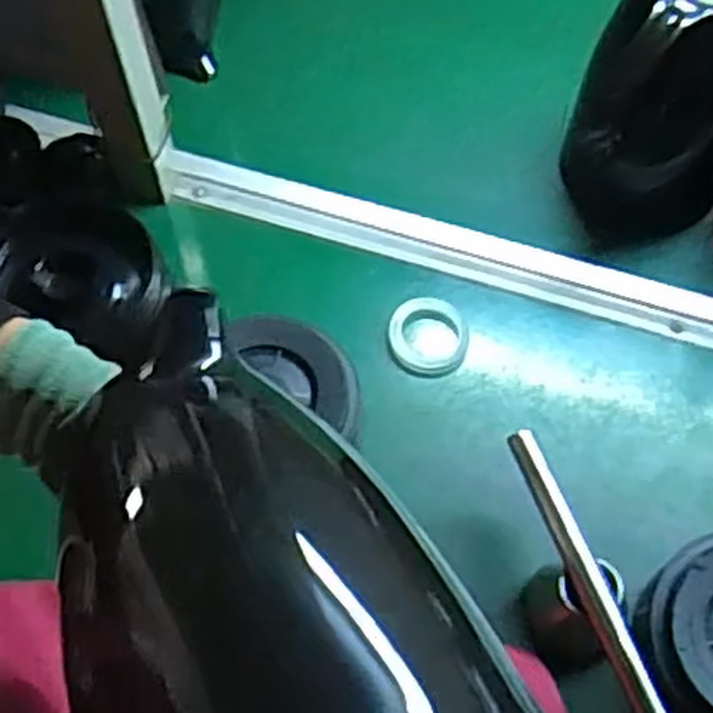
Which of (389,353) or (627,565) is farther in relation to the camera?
(389,353)

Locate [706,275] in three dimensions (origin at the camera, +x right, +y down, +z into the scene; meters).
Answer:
(0.258, -0.060, 0.695)

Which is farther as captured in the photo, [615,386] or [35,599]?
[615,386]

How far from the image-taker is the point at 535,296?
688 millimetres

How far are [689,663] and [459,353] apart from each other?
252 millimetres

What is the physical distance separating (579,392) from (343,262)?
0.196 m

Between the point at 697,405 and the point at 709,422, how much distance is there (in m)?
0.014

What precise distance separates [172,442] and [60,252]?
33.0cm

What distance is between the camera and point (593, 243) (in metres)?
0.725

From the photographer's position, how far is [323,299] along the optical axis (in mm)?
686

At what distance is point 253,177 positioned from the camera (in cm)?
73.5

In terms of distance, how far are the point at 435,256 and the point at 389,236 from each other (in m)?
0.039

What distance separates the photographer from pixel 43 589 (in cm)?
57.7

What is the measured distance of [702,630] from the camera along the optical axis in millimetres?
522

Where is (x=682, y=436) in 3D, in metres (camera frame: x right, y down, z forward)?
(0.220, 0.054, 0.638)

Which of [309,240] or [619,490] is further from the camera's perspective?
[309,240]

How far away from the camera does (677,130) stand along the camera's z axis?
0.673 m

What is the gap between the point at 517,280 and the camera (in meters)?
0.692

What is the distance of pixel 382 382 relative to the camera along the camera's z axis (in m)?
0.660

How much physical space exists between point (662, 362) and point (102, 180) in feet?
1.450

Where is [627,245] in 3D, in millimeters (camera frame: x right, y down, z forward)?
(209, -86, 726)

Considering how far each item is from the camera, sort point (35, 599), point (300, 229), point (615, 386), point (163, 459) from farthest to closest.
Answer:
point (300, 229) → point (615, 386) → point (35, 599) → point (163, 459)

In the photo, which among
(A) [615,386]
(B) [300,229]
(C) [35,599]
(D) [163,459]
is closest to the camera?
(D) [163,459]
